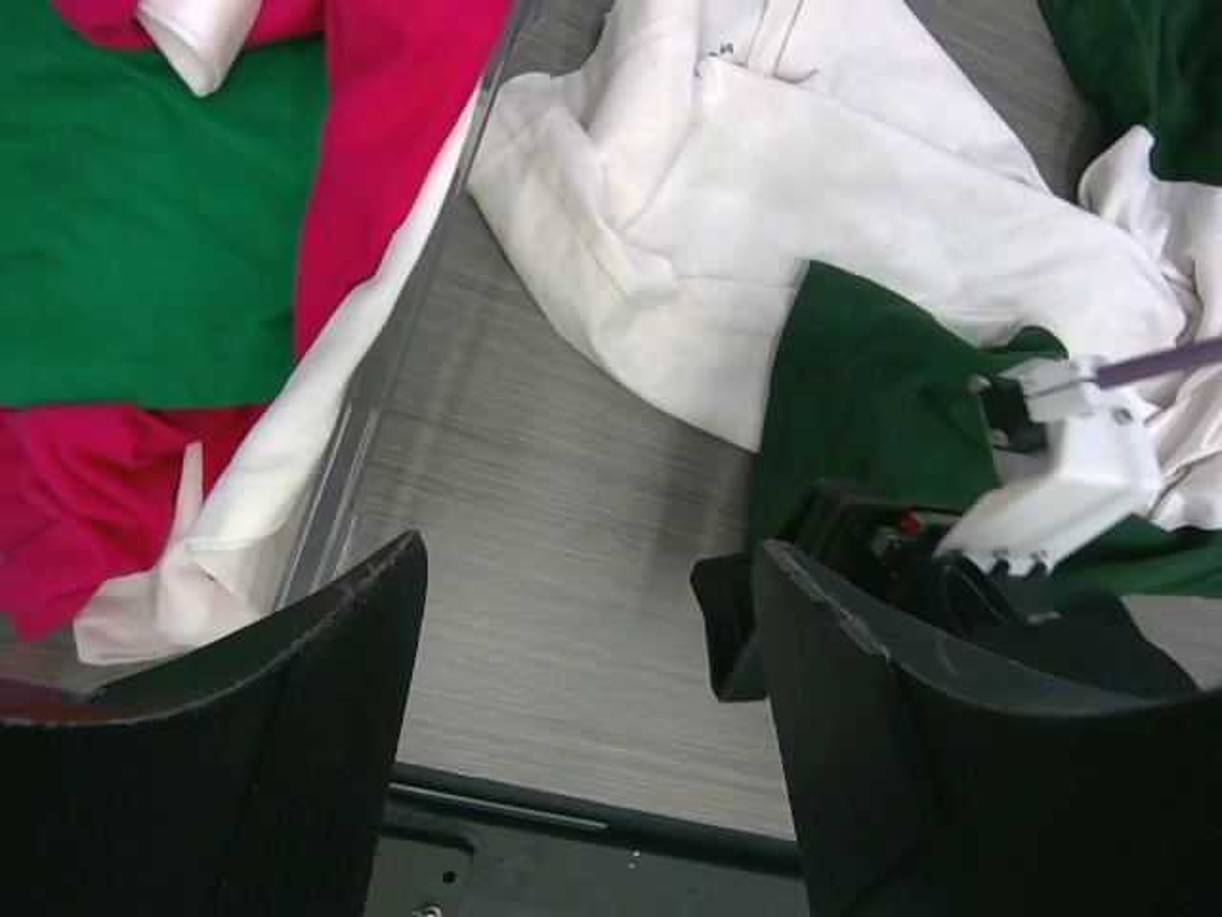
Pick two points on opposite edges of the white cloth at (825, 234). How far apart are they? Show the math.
Physical size ≈ 23.9 cm
Opposite edges: (661, 408), (968, 83)
Apparent size = √((968 − 661)² + (408 − 83)²) = 447 px
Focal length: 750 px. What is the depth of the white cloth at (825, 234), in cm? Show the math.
Depth = focal length × physical size ÷ apparent size = 750 × 23.9 ÷ 447 = 40.1 cm
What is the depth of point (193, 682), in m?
0.077
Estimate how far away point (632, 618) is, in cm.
38.1
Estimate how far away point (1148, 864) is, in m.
0.049
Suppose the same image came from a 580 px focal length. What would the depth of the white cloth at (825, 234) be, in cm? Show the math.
Depth = focal length × physical size ÷ apparent size = 580 × 23.9 ÷ 447 = 31.0 cm
